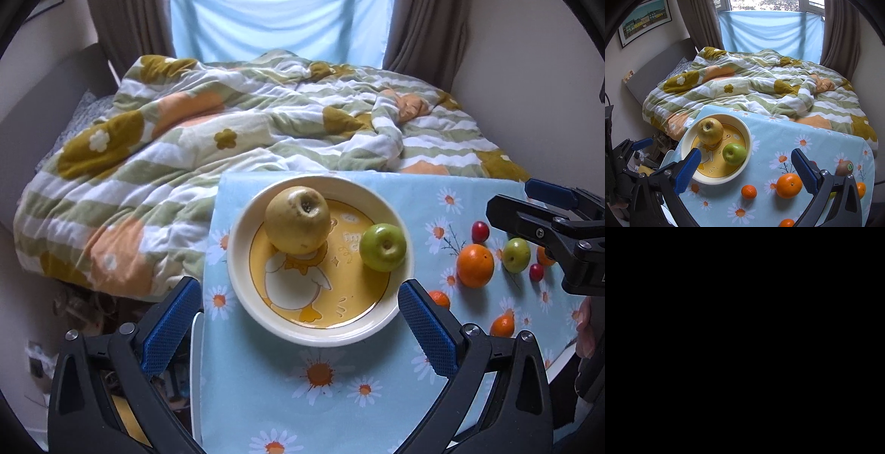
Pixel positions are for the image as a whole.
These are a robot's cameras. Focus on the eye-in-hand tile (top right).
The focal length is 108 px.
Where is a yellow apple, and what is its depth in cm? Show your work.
Pixel: (710, 131)
Opposite edges: (696, 128), (723, 135)
Size in the image = sqrt((723 - 696)^2 + (135 - 128)^2) = 28 px
Real size ≈ 7.1 cm
Depth = focal length * real size / size in the image = 108 * 7.1 / 28 = 27.4 cm
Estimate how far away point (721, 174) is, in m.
0.235
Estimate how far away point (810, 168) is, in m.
0.071
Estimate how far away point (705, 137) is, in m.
0.250
